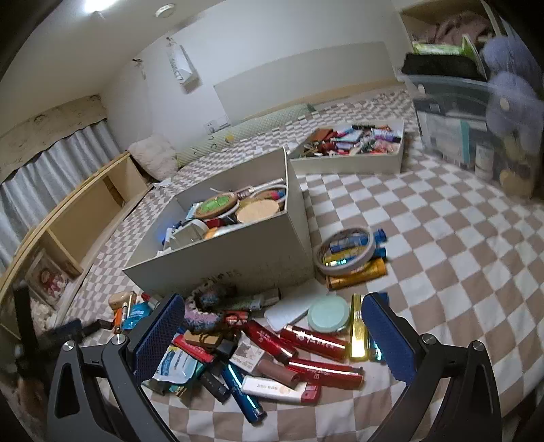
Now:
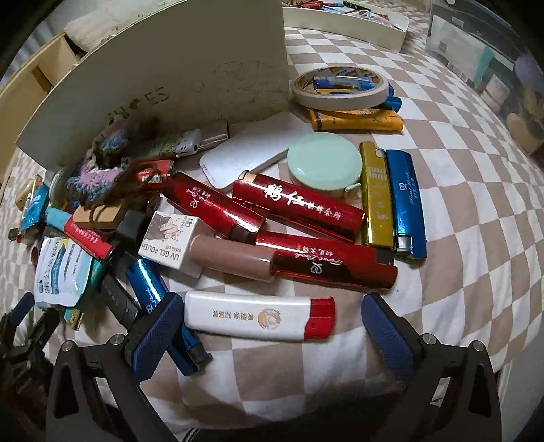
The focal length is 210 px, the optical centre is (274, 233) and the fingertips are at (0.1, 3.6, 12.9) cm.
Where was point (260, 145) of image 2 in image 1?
[297, 304]
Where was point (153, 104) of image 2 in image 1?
[232, 277]
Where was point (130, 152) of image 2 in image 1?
[220, 307]
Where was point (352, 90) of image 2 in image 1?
[354, 250]
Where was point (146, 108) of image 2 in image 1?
[228, 279]
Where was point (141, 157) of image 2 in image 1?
[228, 308]
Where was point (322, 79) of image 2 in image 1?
[334, 245]
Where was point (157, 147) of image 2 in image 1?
[237, 303]
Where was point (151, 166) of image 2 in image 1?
[235, 315]
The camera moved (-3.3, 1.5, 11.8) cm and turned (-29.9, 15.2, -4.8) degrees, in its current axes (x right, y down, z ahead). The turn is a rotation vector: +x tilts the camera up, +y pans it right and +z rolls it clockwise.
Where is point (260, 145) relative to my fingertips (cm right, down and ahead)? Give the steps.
In image 1: (297, 304)
Lens distortion: too large to triangulate
Depth by eye ~ 14.1 cm
Right of the camera ~ -1.0 cm
Down from the camera ~ -6.4 cm
Offset = (right, down, depth) - fingertips = (-1.0, -6.4, 14.1) - (0.1, 3.6, 12.9) = (-1.1, -10.0, 1.2) cm
If I closed now, would that point be between the fingertips? no
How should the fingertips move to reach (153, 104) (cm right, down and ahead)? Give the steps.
In image 1: (232, 277)
Lens distortion: too large to triangulate
Depth by eye ~ 14.2 cm
Right of the camera ~ -11.1 cm
Down from the camera ~ -11.9 cm
Offset = (right, down, depth) - fingertips = (-11.1, -11.9, 14.2) - (0.1, 3.6, 12.9) = (-11.2, -15.5, 1.3) cm
If I closed now, would that point be between the fingertips? no
